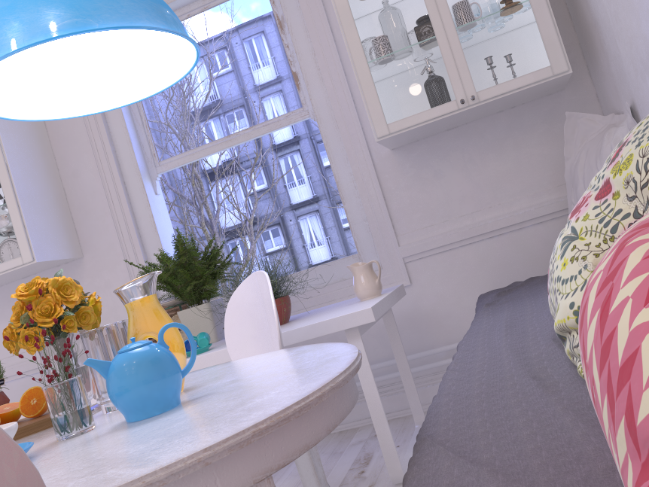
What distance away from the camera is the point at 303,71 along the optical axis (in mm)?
3345

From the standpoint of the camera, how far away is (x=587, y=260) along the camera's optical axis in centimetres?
115

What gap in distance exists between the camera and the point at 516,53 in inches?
105

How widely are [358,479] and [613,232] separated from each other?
1.67m

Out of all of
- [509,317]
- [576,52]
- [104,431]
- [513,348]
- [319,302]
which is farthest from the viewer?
[319,302]

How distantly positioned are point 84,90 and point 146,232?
1785 mm

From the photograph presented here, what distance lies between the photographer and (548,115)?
3023 millimetres

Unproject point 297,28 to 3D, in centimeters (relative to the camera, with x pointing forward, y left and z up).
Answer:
(334, 14, 108)

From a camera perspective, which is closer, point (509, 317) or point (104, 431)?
point (104, 431)

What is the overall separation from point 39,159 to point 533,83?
2.54 meters

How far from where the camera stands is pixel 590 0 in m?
2.50

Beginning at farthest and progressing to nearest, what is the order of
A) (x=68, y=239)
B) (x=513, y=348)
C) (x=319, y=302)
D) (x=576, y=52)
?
(x=68, y=239) > (x=319, y=302) > (x=576, y=52) > (x=513, y=348)

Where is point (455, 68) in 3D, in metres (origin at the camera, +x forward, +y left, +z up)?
(2.73, -0.54, 0.72)

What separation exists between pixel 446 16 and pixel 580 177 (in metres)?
0.85

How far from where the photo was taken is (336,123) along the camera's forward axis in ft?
10.9

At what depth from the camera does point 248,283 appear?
2120mm

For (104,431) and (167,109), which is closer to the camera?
(104,431)

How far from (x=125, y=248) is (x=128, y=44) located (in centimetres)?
191

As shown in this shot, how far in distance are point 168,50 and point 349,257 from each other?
1.71m

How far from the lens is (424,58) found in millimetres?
2764

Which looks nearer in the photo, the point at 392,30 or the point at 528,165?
the point at 392,30

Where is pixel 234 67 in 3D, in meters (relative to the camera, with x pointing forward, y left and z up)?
(3.56, 0.48, 0.94)

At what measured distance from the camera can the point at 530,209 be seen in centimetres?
304
